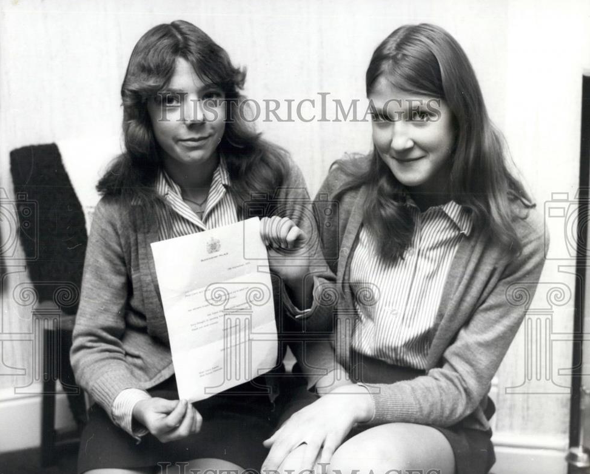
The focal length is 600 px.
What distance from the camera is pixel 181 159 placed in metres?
0.87

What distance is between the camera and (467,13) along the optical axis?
872mm

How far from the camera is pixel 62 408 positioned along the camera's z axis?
95 centimetres

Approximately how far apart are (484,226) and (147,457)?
59 cm

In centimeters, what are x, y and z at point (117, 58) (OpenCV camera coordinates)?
(-26, -26, 88)

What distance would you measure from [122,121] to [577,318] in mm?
757

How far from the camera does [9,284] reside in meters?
0.94

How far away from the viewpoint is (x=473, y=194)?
34.2 inches

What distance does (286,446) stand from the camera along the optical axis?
0.83 metres

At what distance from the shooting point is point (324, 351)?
2.96 ft

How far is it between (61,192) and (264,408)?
453 mm

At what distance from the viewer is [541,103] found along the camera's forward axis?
89 centimetres

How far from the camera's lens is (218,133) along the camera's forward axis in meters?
0.87

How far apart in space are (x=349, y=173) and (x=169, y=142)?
0.27m

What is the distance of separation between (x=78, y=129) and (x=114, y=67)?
0.36 ft

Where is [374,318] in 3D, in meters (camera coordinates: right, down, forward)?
(0.12, 0.12, 0.89)

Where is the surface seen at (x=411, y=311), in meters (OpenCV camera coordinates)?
(0.17, 0.11, 0.87)

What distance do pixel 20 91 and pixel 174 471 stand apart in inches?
24.2
